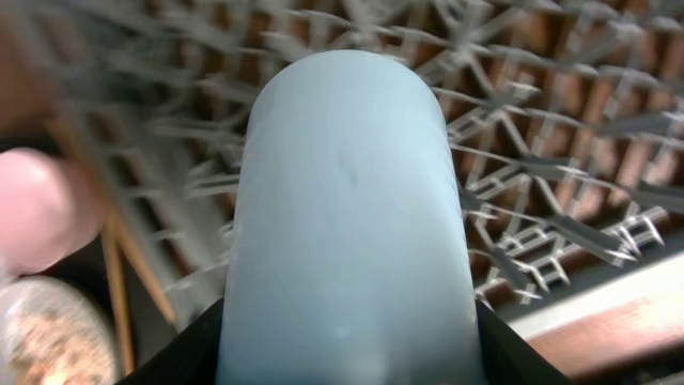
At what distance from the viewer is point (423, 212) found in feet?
0.245

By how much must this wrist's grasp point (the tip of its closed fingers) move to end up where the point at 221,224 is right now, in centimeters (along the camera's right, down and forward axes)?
(-11.1, -0.4, 23.5)

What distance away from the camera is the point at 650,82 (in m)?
0.235

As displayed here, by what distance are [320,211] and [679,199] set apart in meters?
0.269

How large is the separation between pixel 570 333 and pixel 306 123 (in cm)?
31.5

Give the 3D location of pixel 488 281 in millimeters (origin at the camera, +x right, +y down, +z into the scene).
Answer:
(122, 74, 281)

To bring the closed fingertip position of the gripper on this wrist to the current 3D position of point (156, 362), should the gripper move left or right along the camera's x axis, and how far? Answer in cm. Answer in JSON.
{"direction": "left", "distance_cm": 3.2}

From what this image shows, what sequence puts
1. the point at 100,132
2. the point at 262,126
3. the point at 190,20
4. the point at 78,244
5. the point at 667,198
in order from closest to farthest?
the point at 262,126 → the point at 667,198 → the point at 100,132 → the point at 190,20 → the point at 78,244

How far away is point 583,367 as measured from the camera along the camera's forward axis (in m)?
0.285

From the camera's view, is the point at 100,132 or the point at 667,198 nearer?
the point at 667,198

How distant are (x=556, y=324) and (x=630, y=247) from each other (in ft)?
0.262

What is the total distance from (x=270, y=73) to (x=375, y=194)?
0.271 m

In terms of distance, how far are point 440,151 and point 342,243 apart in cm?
3.9

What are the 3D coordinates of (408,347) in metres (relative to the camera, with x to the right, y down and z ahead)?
(0.013, 0.028, 0.063)

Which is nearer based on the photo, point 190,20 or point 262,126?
point 262,126

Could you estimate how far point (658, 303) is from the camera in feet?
0.882

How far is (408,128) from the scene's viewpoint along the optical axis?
0.271 ft

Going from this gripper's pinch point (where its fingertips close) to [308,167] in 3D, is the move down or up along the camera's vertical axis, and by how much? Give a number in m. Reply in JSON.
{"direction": "up", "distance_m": 0.040}

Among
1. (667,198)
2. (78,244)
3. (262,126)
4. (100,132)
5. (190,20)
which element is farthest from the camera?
(78,244)

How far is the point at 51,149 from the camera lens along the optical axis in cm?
37.4

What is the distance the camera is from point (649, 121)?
0.228 meters

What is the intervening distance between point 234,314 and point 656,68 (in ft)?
1.003

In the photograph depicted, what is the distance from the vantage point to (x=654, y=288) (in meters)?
0.257

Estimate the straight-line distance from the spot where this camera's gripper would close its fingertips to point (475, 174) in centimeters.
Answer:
21.6

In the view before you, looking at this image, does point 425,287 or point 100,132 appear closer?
point 425,287

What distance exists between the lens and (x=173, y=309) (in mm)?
249

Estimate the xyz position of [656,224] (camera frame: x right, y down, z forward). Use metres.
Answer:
(0.232, 0.024, 0.251)
